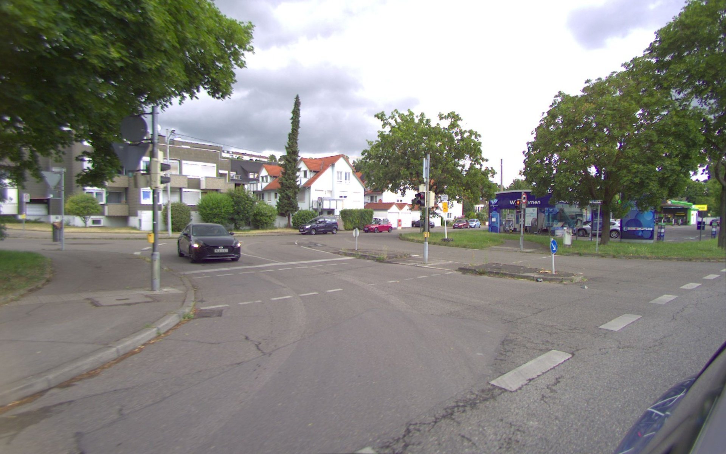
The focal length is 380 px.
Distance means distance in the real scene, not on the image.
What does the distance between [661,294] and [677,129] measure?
15320 mm

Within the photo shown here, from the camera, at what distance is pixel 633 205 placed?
27272mm

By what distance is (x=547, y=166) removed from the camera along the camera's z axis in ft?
69.8

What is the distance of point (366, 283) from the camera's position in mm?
9591

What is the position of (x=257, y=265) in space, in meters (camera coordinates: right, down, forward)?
(-3.59, 1.47, 13.38)

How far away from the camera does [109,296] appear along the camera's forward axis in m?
7.24

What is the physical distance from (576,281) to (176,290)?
10309 mm

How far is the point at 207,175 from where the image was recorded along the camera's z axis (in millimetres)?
39807

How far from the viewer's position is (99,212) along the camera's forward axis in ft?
112

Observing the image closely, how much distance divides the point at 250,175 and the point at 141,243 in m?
55.5

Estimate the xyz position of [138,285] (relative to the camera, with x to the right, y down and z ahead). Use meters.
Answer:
(-5.11, 1.41, 8.73)

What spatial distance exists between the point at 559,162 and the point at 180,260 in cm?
1920

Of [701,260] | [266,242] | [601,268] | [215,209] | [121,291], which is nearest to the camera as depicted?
[121,291]

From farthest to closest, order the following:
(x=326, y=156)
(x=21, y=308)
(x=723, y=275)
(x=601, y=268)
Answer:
1. (x=326, y=156)
2. (x=601, y=268)
3. (x=723, y=275)
4. (x=21, y=308)

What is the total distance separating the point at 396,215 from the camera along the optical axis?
194 feet

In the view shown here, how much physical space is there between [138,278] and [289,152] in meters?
34.8

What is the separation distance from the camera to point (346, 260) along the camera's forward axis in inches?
596

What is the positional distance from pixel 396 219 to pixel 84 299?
5337 centimetres

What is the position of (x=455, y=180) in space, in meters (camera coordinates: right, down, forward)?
(7.40, -3.08, 28.46)

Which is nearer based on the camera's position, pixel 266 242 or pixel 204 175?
pixel 266 242

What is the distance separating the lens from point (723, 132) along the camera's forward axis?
2273 centimetres

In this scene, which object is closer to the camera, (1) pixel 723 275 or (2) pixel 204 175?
(1) pixel 723 275

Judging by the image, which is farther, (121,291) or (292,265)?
(292,265)
